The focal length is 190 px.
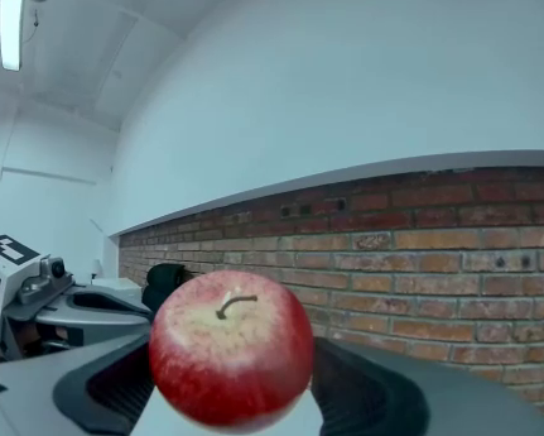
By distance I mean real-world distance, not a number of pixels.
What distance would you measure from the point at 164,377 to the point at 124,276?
2.29 metres

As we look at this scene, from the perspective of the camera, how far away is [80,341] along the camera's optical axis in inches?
3.26

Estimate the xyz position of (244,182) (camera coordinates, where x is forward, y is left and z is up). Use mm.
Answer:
(642, 92, 121)

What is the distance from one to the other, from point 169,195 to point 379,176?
0.93m

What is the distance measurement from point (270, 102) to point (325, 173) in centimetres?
33.8

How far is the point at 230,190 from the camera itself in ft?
2.20

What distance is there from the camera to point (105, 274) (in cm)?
166.7

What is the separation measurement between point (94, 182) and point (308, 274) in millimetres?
2677

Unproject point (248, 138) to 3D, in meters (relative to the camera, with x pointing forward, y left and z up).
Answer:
(0.664, 0.079, 0.285)

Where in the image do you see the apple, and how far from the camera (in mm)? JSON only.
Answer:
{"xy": [232, 350], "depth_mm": 54}

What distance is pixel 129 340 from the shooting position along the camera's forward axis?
5.5cm

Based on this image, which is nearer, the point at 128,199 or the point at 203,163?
the point at 203,163

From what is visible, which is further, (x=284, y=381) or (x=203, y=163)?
(x=203, y=163)

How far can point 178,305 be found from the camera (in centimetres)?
6.3

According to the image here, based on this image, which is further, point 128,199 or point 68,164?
point 68,164

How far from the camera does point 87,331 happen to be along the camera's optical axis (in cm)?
8.9

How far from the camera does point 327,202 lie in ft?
2.06

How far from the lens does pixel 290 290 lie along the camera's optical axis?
638 mm
